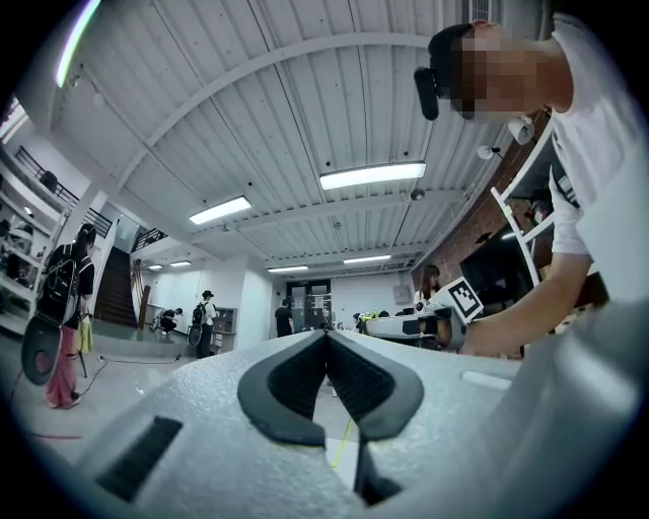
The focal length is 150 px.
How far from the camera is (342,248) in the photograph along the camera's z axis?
4.19m

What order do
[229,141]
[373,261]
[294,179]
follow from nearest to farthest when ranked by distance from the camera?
[229,141] < [294,179] < [373,261]

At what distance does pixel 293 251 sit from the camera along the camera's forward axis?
13.976 feet

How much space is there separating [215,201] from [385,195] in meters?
2.97

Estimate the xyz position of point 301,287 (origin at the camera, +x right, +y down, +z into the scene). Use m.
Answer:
(-0.827, 1.013, 5.148)

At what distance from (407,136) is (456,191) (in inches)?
61.88

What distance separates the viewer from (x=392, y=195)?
234.1 centimetres

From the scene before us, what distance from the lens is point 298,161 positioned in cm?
181.9

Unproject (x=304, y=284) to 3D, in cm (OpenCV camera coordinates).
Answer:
(-72.3, 90.9, 516.7)

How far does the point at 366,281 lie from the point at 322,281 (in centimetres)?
145.0

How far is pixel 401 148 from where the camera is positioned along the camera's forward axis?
1616 millimetres

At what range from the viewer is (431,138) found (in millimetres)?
1425

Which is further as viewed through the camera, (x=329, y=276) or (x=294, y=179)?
(x=329, y=276)

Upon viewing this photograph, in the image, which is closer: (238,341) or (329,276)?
(238,341)

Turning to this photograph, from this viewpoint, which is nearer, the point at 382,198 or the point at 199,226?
the point at 382,198

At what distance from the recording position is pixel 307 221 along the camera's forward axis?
305.1 cm

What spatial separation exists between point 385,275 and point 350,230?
2.37 m

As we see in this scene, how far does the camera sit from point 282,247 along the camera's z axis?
4036 mm

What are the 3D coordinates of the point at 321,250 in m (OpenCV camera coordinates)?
(-0.109, -0.198, 4.285)

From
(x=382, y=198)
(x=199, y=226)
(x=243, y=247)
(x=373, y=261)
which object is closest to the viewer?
(x=382, y=198)

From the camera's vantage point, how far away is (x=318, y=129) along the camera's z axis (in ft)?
4.73

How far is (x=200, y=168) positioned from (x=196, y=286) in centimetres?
399.6

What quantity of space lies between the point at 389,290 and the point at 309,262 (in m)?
2.72
